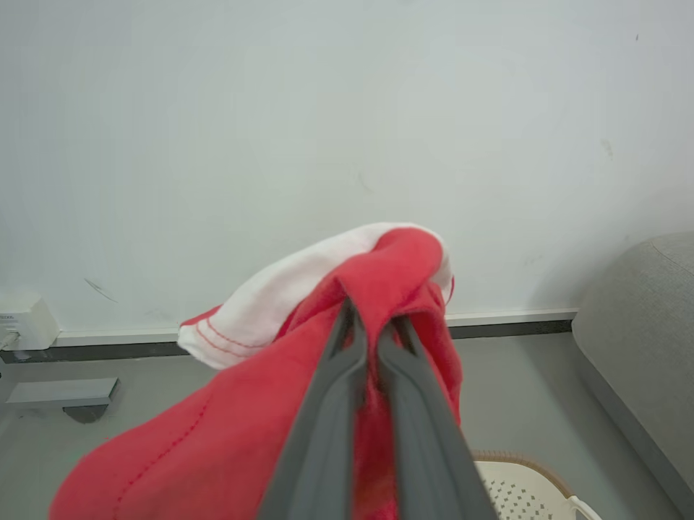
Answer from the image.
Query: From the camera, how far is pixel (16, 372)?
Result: 68.4 centimetres
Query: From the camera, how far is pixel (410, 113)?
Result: 53.5 centimetres
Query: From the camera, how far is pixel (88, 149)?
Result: 52.2 centimetres
